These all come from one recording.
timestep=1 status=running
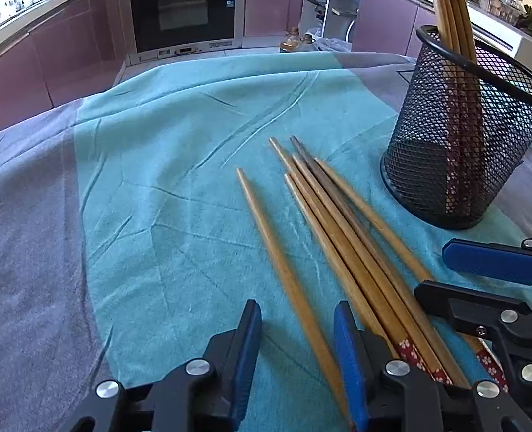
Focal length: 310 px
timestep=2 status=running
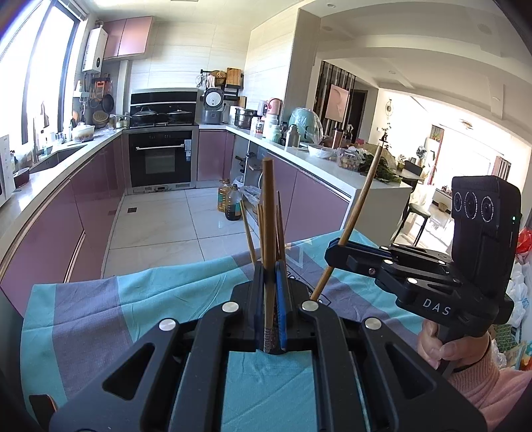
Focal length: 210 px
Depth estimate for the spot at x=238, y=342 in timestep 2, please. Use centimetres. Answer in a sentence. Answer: I'd estimate 6.4 centimeters.
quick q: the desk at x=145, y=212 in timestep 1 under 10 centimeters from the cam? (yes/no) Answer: No
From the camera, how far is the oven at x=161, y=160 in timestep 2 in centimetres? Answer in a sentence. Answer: Its depth is about 207.6 centimeters.
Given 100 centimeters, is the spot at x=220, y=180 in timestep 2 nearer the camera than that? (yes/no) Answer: No
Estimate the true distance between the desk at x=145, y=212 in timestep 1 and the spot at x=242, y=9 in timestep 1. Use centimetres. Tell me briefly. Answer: Estimated: 235.6 centimeters.
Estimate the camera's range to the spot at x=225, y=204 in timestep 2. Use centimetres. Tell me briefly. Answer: Roughly 200.9 centimeters.
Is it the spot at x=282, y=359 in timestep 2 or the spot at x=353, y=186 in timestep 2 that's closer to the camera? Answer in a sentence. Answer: I'd say the spot at x=282, y=359 in timestep 2.
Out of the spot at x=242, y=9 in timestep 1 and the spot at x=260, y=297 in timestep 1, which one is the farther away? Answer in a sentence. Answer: That's the spot at x=242, y=9 in timestep 1.
